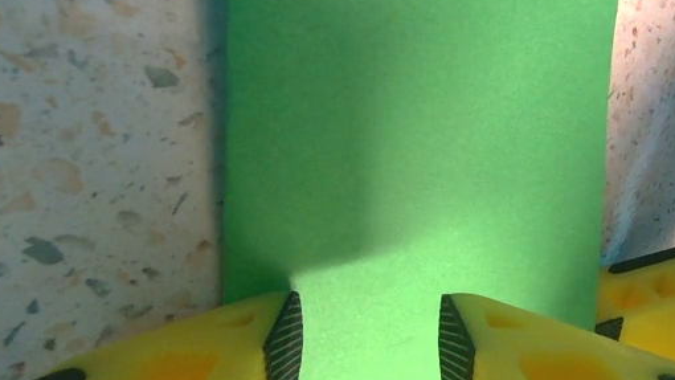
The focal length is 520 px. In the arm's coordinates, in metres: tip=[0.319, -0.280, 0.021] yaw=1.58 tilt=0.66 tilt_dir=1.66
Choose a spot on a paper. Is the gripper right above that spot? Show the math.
Paper: pixel (422, 49)
Going straight down, the gripper lands at: (345, 293)
Error right in the image ≈ 0.018 m
Error up in the image ≈ 0.045 m
Image right, in the arm's axes = (cos(yaw), sin(yaw)) = (cos(1.58), sin(1.58)) = (-0.009, 1.000)
Image up, in the arm's axes = (-sin(yaw), cos(yaw)) = (-1.000, -0.009)
Move = error right × image right + error up × image up = 0.018 × (-0.009, 1.000) + 0.045 × (-1.000, -0.009) = (-0.045, 0.018) m
New position = tip + move = (0.319, -0.280) + (-0.045, 0.018) = (0.274, -0.262) m
Distance to move = √((-0.045)² + 0.018²) = 0.048 m
Lined up (within 0.02 m)? 0.048 ≥ 0.02, so no
